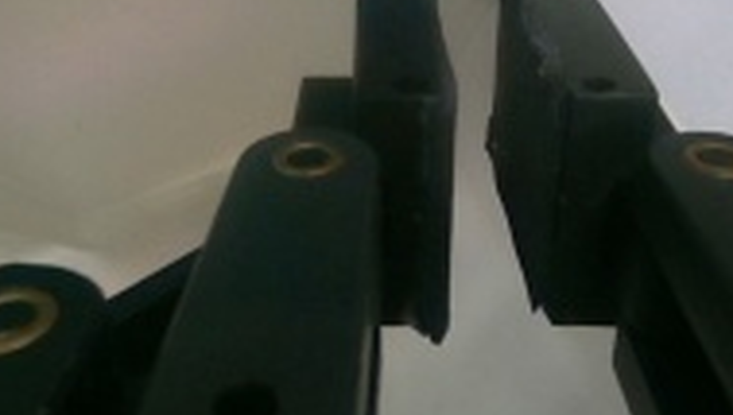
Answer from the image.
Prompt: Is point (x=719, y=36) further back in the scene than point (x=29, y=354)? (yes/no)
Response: Yes.

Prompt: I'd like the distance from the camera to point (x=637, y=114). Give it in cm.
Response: 8.3

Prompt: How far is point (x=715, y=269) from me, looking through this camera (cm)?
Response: 6.7

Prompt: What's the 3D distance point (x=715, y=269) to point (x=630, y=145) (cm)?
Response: 2.1

